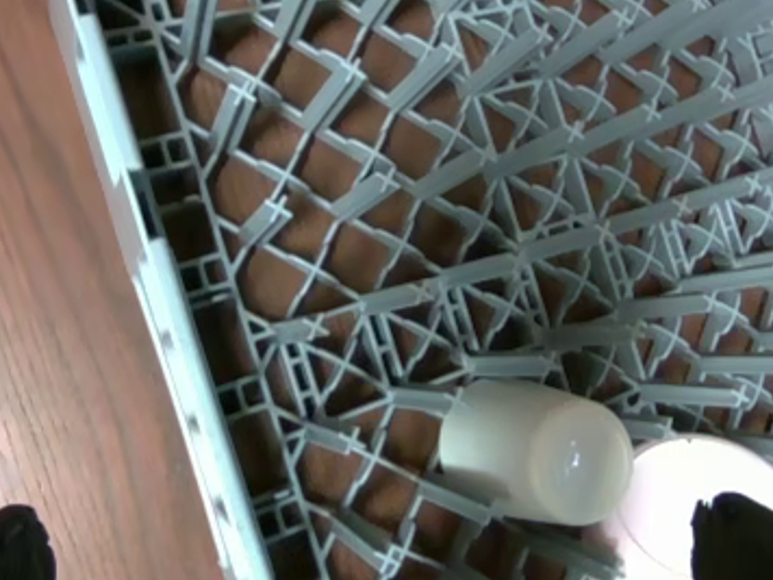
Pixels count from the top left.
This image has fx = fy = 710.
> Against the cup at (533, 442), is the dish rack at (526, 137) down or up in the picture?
Up.
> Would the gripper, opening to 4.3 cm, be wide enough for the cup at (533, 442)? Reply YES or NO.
NO.
